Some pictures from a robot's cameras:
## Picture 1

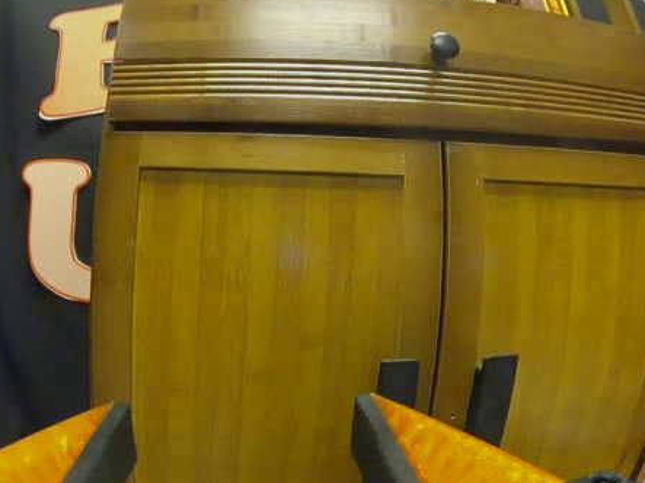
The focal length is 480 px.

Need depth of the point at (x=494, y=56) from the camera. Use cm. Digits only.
37.1
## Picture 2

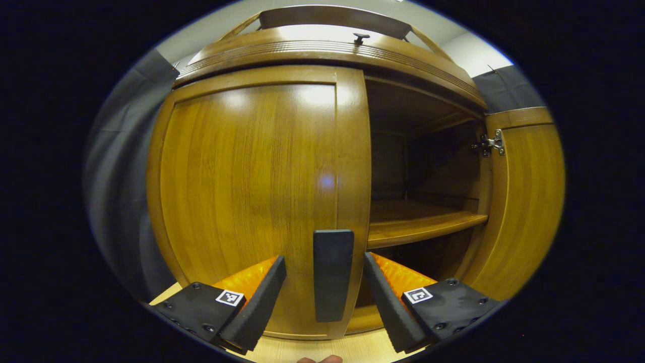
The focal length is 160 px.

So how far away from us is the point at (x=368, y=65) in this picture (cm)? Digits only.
13.9
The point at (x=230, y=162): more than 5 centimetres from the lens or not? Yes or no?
yes
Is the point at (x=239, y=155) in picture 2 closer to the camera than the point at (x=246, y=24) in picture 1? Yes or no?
yes
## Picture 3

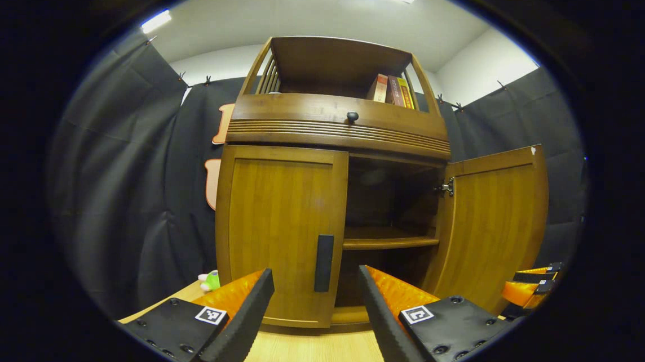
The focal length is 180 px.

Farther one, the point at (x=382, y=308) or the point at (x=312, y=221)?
point at (x=312, y=221)
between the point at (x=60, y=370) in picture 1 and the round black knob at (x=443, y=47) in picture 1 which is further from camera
point at (x=60, y=370) in picture 1
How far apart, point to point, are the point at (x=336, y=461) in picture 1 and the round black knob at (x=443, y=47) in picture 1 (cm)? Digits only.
39.9
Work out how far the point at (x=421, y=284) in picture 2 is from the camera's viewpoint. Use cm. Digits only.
7.2
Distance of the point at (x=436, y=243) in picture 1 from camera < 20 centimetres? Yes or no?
no
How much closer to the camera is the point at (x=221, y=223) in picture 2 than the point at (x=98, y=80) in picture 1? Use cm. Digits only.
66.7
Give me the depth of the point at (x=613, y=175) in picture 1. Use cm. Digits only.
37.7
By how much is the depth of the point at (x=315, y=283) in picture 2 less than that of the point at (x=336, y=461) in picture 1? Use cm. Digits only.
23.4
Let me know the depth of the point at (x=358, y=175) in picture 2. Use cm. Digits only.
14.3
